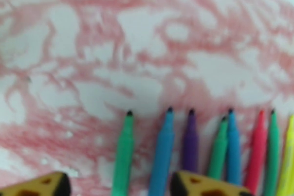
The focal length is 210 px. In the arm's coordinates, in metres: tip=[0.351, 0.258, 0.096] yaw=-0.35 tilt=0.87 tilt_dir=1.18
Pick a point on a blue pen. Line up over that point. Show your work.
Blue pen: at (159, 169)
Going straight down, the gripper lands at: (120, 176)
Offset right in the image: about 0.035 m
Offset up in the image: about 0.005 m
Image right, in the arm's axes = (cos(yaw), sin(yaw)) = (cos(-0.35), sin(-0.35)) = (0.939, -0.343)
Image up, in the arm's axes = (-sin(yaw), cos(yaw)) = (0.343, 0.939)
Move = offset right * image right + offset up * image up = 0.035 * (0.939, -0.343) + 0.005 * (0.343, 0.939) = (0.035, -0.007) m
Goal = tip + move = (0.351, 0.258) + (0.035, -0.007) = (0.386, 0.251) m
Distance to move = sqrt(0.035^2 + (-0.007)^2) = 0.036 m
Lined up to begin with (within 0.02 m)? 0.036 >= 0.02, so no
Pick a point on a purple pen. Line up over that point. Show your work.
Purple pen: at (190, 144)
Going straight down, the gripper lands at: (120, 176)
Offset right in the image: about 0.067 m
Offset up in the image: about 0.027 m
Image right, in the arm's axes = (cos(yaw), sin(yaw)) = (cos(-0.35), sin(-0.35)) = (0.939, -0.343)
Image up, in the arm's axes = (-sin(yaw), cos(yaw)) = (0.343, 0.939)
Move = offset right * image right + offset up * image up = 0.067 * (0.939, -0.343) + 0.027 * (0.343, 0.939) = (0.072, 0.002) m
Goal = tip + move = (0.351, 0.258) + (0.072, 0.002) = (0.423, 0.260) m
Distance to move = sqrt(0.072^2 + 0.002^2) = 0.072 m
Lined up to begin with (within 0.02 m)? 0.072 >= 0.02, so no
